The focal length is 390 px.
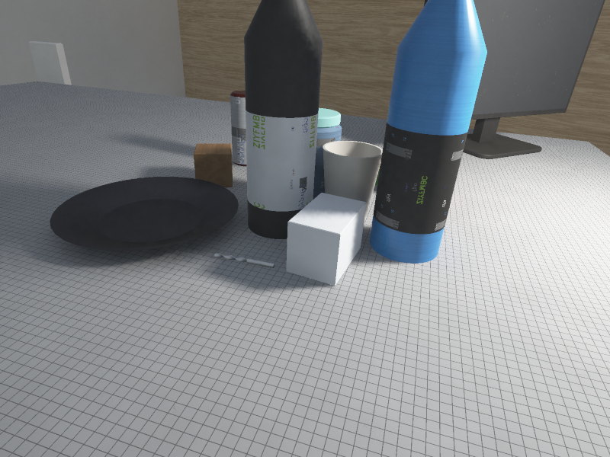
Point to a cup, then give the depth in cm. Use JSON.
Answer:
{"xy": [351, 170], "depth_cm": 48.5}

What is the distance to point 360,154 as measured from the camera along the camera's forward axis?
0.547 meters

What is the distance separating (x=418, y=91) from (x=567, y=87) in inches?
35.48

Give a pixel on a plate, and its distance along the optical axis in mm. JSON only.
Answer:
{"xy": [144, 213], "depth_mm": 539}

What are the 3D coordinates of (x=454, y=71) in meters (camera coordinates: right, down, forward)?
(0.142, -0.148, 0.366)

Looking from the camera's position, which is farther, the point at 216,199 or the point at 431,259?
the point at 216,199

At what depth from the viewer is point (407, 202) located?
432 millimetres

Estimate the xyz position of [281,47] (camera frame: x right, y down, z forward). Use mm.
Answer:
(-24, -186, 397)

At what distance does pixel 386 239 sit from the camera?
0.466 m

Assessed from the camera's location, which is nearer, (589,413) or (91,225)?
(589,413)

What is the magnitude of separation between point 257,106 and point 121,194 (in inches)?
10.83

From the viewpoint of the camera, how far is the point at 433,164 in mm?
408

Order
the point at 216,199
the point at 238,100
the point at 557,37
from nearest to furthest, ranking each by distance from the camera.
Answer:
1. the point at 216,199
2. the point at 238,100
3. the point at 557,37

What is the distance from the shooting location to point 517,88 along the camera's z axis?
935mm

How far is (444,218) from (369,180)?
10.6 cm

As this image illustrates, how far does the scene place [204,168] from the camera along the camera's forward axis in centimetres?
62.8

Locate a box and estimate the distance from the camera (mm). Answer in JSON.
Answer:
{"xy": [325, 238], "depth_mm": 396}

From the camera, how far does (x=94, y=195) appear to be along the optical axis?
553 millimetres

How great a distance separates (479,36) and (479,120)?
2.143 ft

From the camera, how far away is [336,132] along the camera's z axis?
54.0 cm
